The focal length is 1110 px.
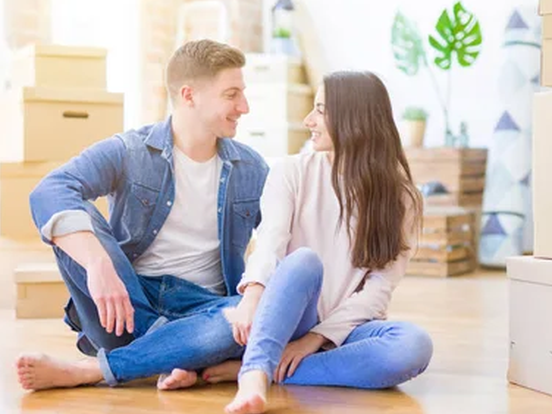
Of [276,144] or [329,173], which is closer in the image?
[329,173]

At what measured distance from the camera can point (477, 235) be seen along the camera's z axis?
5.25 meters

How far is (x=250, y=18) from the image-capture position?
5849 mm

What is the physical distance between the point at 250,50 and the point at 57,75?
2.15 m

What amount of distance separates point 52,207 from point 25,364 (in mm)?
317

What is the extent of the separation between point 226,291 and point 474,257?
2.94 m

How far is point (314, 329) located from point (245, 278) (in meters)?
0.22

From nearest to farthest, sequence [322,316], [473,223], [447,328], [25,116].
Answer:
[322,316]
[447,328]
[25,116]
[473,223]

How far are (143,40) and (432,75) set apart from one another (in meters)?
1.47

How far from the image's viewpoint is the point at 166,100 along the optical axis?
581 cm

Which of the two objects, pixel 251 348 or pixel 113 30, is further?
pixel 113 30

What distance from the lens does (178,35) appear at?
5.81 meters

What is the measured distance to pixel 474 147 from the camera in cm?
523

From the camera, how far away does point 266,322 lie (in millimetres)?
2052

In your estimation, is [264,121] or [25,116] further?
[264,121]

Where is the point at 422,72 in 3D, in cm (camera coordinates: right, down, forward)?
(72, -66, 548)

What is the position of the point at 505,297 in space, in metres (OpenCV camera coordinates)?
(0.83, 0.32, 3.99)

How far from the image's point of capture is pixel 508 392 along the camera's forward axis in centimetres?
225

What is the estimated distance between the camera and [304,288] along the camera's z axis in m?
2.08

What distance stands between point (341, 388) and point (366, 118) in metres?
0.56

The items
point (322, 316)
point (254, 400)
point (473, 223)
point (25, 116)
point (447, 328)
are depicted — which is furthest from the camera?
point (473, 223)

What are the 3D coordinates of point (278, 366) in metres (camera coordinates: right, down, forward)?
(0.00, 0.32, 2.25)

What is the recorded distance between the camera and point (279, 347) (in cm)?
204
